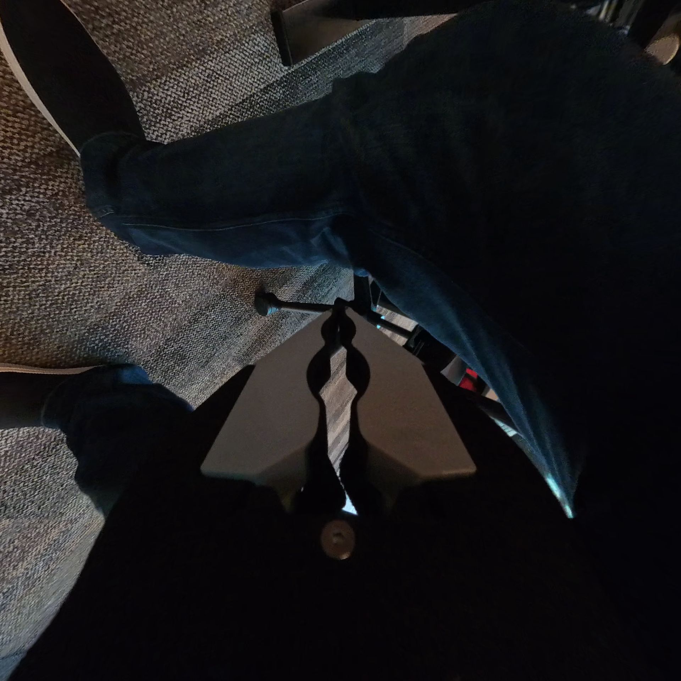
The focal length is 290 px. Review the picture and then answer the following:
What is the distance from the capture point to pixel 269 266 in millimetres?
353

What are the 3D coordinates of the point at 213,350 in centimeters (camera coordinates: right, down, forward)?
(-34.8, 2.7, 78.1)

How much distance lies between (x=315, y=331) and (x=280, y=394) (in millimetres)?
36

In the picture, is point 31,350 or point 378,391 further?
point 31,350

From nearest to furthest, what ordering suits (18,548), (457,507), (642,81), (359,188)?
(457,507), (642,81), (359,188), (18,548)

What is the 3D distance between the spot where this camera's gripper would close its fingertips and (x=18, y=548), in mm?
909

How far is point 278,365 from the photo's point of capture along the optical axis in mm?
95

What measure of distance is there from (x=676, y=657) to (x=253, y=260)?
1.261 feet

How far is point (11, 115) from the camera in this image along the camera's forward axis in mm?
357

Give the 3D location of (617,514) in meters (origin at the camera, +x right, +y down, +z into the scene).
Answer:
(0.151, 0.095, 0.156)

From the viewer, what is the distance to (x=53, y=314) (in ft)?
1.546

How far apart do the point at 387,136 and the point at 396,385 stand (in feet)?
0.444

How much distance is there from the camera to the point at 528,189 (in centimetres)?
12.2

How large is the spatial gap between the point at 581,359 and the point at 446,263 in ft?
0.241

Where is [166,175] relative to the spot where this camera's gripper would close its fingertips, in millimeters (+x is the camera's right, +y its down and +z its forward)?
(-195, -169, 168)

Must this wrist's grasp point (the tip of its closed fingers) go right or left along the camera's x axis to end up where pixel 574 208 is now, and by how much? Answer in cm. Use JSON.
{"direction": "right", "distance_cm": 9.4}

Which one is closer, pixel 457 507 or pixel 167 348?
pixel 457 507

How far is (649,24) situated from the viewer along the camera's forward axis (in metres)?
0.345

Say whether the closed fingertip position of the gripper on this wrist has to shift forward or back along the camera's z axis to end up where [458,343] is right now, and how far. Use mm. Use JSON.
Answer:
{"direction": "forward", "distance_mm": 22}

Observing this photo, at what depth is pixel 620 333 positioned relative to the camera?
115mm

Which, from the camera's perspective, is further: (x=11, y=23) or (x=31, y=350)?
(x=31, y=350)

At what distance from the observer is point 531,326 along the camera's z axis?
0.134 m

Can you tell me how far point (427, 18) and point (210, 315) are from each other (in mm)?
1159

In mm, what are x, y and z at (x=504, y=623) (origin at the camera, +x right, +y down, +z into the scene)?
(23, 40, 40)

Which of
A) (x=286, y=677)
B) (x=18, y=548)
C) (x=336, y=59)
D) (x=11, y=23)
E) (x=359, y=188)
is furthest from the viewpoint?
(x=336, y=59)

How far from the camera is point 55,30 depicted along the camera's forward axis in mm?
339

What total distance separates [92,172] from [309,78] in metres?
0.539
